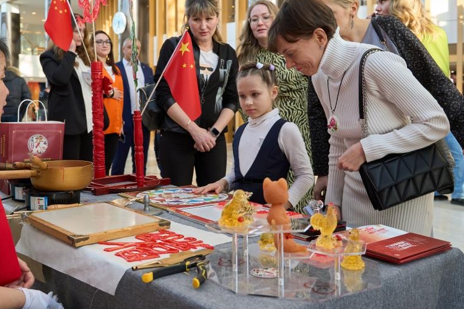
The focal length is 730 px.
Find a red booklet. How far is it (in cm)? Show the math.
Position in the image: (406, 248)
Endpoints: (366, 251), (450, 244)
Size in pixels = sqrt((450 - 366)^2 + (251 - 244)^2) = 84 px
True size ≈ 21.9 cm
Distance from the camera = focal length * true size / size in pixels = 730 * 21.9 / 84 = 190.3 cm
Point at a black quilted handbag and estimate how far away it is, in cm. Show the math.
Position in the image: (401, 167)
Endpoints: (360, 59), (422, 195)
Size in pixels = sqrt((422 - 360)^2 + (195 - 59)^2) = 149 px
True size ≈ 46.2 cm
Distance from the camera = focal length * true size / size in pixels = 730 * 46.2 / 149 = 226.3 cm
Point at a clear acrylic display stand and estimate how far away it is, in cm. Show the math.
Position in the image: (284, 265)
Endpoints: (211, 254), (380, 282)
Size in pixels = sqrt((380 - 211)^2 + (282 - 254)^2) = 171 px
True size ≈ 41.1 cm
Distance from the camera = focal length * true size / size in pixels = 730 * 41.1 / 171 = 175.5 cm
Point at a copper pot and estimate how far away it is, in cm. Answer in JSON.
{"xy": [52, 174], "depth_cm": 248.9}
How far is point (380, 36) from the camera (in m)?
2.758
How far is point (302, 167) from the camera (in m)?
2.847
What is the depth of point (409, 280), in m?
1.788
